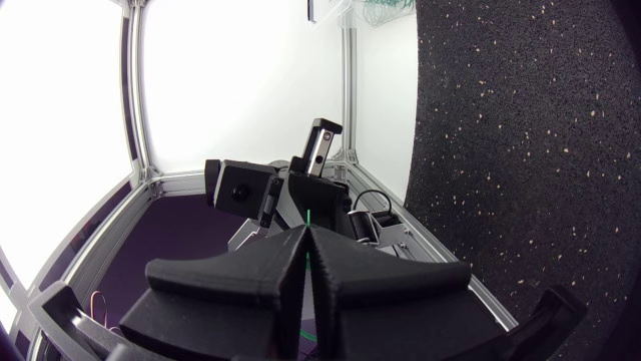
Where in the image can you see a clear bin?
(336, 10)

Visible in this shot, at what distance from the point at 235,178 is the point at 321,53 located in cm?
65.9

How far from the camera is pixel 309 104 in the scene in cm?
77.0

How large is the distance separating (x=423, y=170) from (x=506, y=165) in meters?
0.20

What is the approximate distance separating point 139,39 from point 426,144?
946 mm

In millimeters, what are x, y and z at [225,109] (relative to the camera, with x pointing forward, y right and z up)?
(723, -292, 202)

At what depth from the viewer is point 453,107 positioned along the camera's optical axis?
316 mm

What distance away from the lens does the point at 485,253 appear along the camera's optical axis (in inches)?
10.10

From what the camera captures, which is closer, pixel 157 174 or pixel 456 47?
pixel 456 47

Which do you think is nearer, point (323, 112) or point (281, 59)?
point (281, 59)

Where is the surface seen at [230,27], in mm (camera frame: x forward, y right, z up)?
(617, -267, 469)

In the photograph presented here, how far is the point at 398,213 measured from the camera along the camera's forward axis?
0.48m

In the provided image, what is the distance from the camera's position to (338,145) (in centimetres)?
83.7

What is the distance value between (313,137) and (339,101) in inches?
25.00

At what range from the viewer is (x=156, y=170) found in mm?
725

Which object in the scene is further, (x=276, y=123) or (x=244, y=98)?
(x=276, y=123)

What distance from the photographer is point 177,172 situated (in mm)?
755

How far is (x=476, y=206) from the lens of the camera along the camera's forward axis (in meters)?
0.28
